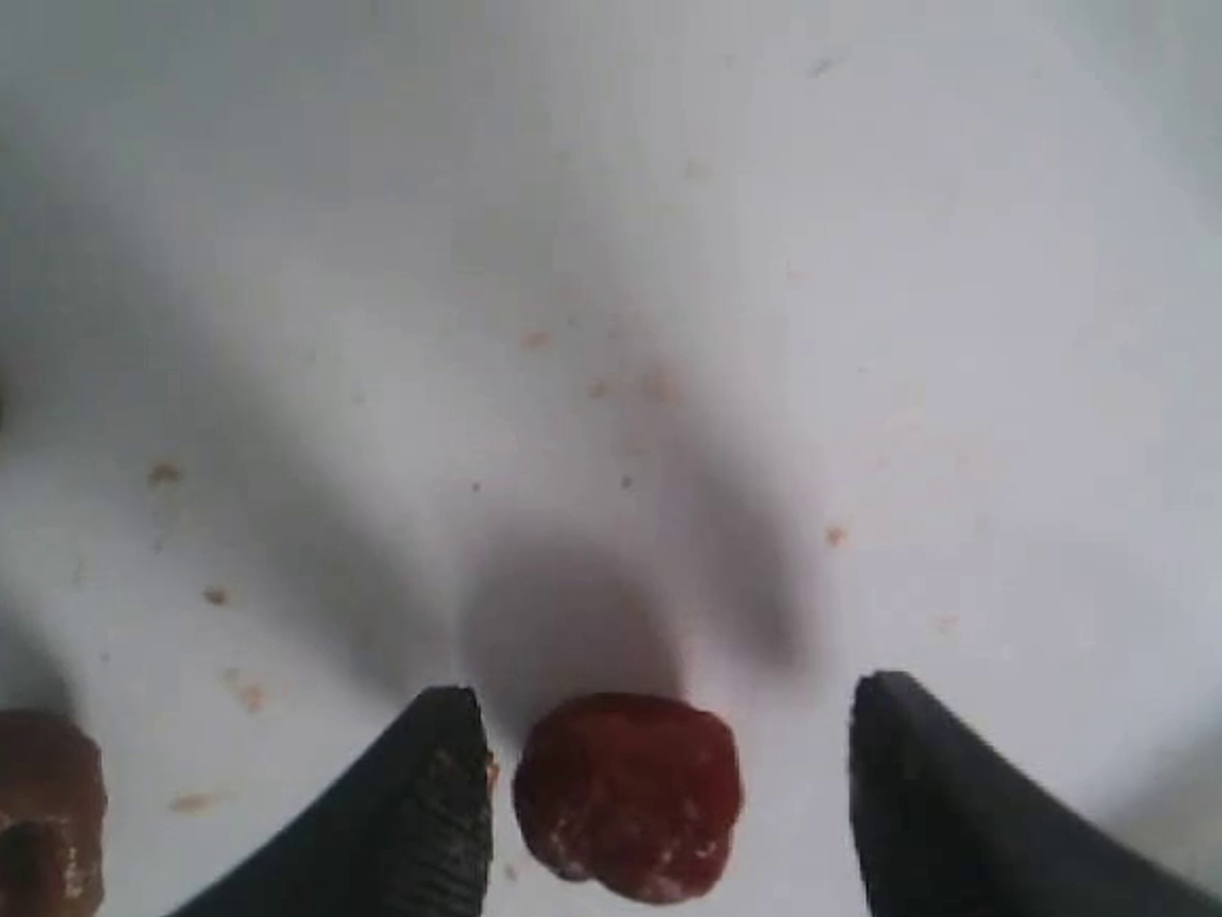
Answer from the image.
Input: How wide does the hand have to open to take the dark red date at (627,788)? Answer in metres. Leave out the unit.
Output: 0.026
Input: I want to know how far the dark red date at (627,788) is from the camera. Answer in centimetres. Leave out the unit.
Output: 11.6
